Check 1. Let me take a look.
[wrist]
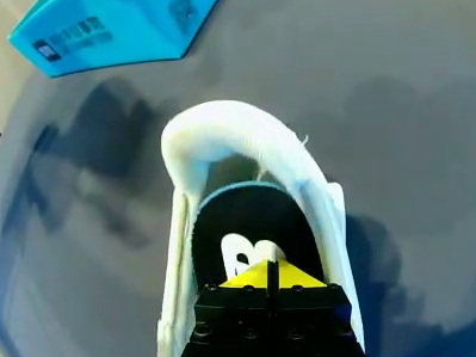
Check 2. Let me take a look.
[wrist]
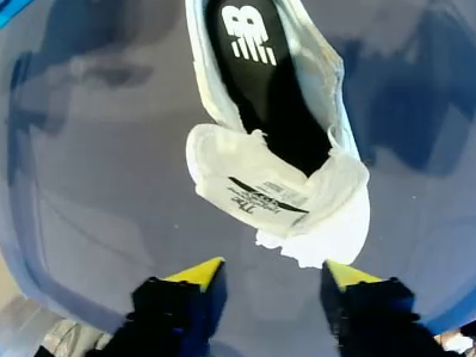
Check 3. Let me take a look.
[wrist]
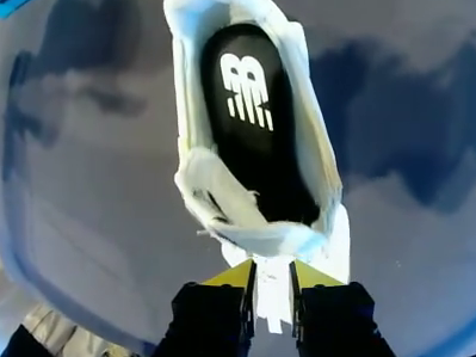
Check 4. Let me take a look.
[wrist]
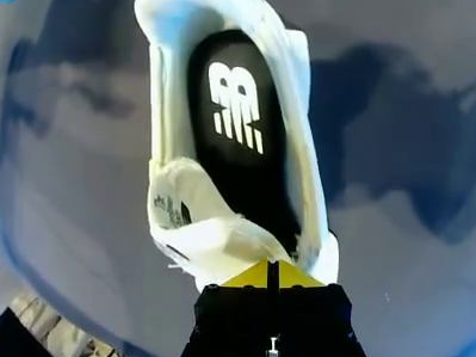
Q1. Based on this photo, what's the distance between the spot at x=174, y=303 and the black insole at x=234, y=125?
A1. 0.233 meters

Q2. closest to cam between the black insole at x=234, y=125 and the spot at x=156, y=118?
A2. The spot at x=156, y=118

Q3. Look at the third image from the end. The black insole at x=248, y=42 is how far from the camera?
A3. 0.175 meters

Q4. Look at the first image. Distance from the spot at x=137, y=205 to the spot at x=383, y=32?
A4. 0.294 meters

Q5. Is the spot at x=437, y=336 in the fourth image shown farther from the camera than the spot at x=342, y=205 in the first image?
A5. Yep

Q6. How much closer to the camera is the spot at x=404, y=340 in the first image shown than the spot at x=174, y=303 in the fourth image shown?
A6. 0.152 meters

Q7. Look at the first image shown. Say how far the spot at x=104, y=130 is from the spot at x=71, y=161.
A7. 0.067 meters

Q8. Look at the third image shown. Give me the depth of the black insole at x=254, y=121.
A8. 0.172 meters

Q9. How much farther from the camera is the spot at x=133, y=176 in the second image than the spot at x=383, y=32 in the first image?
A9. 0.083 meters

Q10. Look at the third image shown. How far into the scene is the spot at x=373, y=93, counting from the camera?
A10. 0.184 meters

